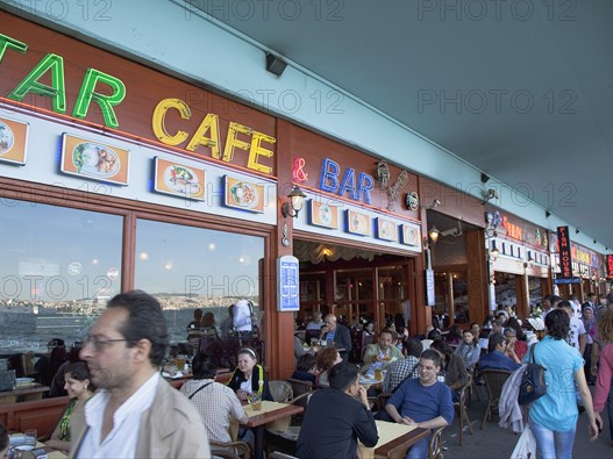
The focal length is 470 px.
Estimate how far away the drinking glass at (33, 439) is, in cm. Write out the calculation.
Endpoints: (26, 430), (35, 447)
Physical size ≈ 14.5 cm
Size in the image = √((35 − 26)² + (447 − 430)²) = 19 px
Depth = focal length × physical size / size in the image = 470 × 14.5 / 19 = 358.7 cm
